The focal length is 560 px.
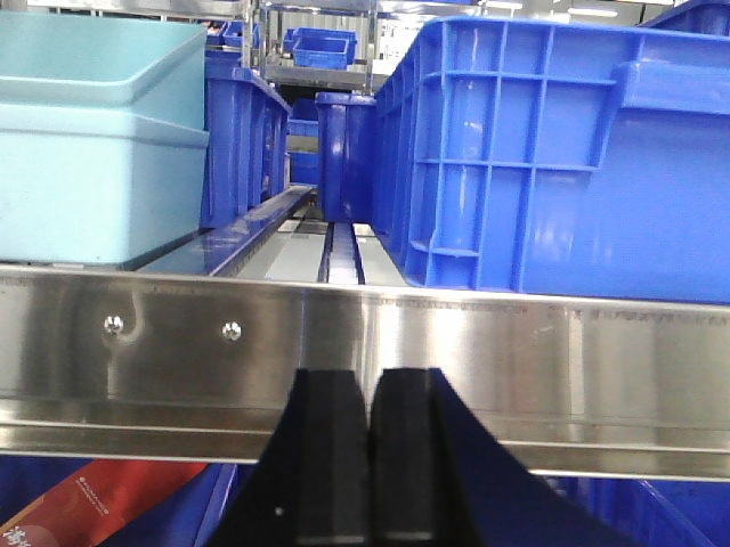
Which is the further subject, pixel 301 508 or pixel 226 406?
pixel 226 406

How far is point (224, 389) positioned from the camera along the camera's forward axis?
0.926 ft

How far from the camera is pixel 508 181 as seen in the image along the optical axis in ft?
1.113

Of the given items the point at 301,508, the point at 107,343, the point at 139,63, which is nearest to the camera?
the point at 301,508

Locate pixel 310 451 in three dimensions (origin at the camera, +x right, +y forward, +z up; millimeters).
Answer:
(-8, 86, -30)

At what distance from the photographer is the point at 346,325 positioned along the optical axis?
0.281 meters

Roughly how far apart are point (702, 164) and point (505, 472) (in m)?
0.328

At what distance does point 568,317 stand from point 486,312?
0.139 feet

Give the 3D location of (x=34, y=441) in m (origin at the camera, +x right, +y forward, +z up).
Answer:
(-0.159, 0.273, -0.090)

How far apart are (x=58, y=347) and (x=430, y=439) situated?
0.238 meters

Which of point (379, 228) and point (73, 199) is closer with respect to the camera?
point (73, 199)

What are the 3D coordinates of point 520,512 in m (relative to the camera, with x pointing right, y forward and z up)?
(0.019, 0.069, -0.031)

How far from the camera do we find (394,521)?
0.249 feet

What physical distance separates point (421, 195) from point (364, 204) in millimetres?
426

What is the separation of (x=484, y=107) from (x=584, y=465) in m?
0.204

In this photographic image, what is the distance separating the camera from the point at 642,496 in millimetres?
791

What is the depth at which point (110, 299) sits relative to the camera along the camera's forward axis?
0.272 meters

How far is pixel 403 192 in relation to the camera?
0.456m

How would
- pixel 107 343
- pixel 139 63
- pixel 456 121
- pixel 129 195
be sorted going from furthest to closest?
pixel 139 63 > pixel 129 195 > pixel 456 121 > pixel 107 343

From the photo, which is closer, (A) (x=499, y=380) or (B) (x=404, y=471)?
(B) (x=404, y=471)

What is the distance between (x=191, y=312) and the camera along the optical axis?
27.3cm

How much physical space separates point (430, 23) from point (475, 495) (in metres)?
0.308

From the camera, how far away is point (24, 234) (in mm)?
373
